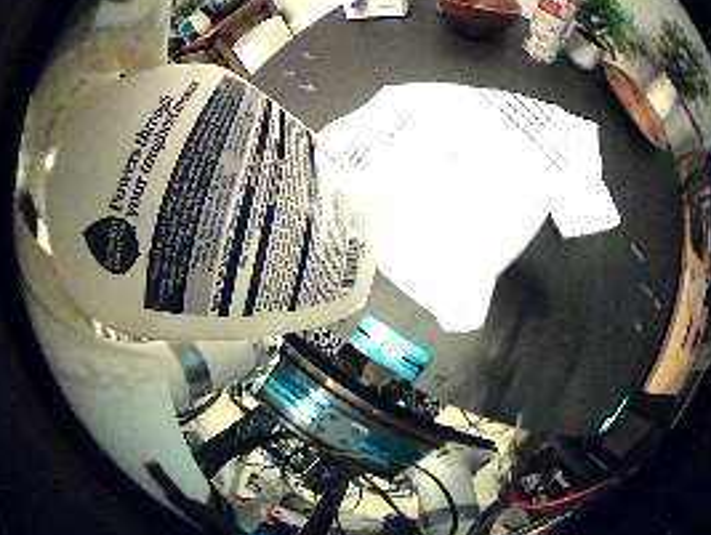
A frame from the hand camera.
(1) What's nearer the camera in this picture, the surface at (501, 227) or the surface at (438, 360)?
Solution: the surface at (501, 227)
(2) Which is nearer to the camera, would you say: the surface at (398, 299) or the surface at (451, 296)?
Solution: the surface at (451, 296)
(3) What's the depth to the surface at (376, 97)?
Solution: 226 mm
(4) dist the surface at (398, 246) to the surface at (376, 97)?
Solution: 231 mm
